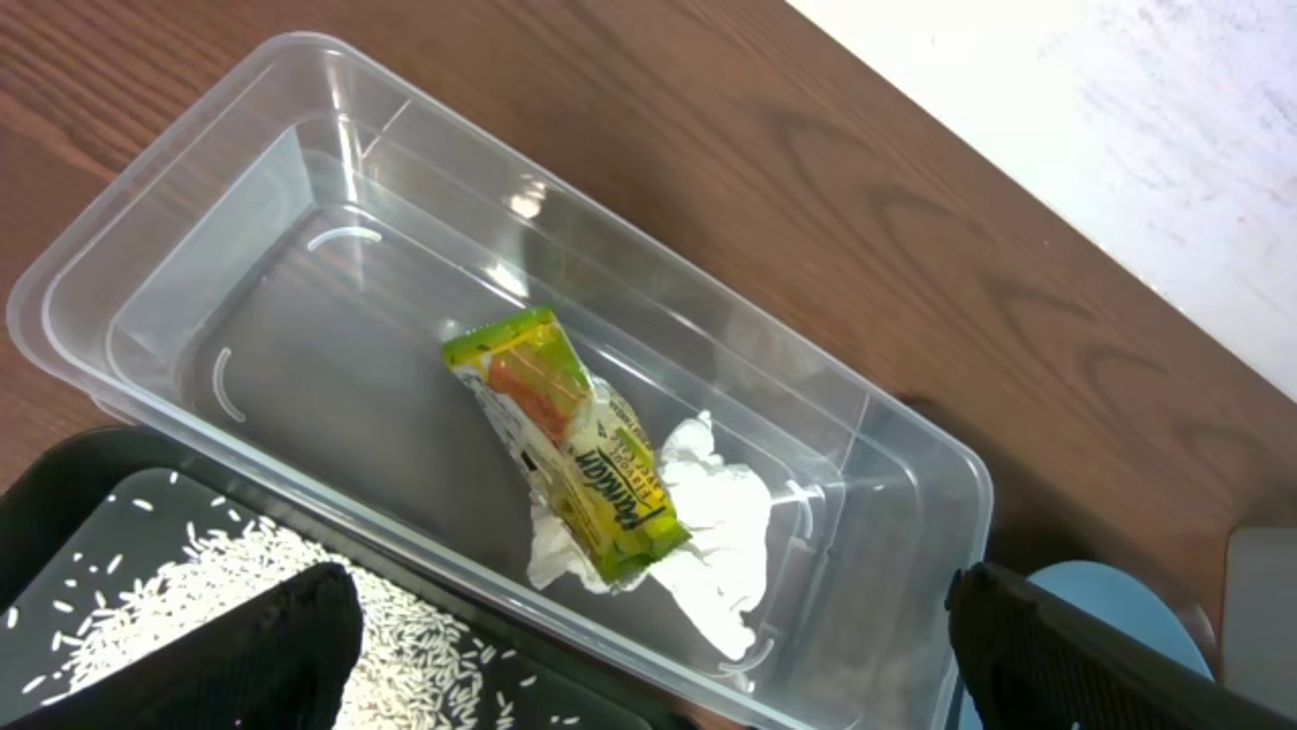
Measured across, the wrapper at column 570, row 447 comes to 56 mm.
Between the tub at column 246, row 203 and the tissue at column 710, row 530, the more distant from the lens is the tissue.
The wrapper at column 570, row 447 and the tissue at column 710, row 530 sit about 75 mm from each other.
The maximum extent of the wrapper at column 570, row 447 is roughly 128 mm.
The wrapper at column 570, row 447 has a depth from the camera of 289 mm.
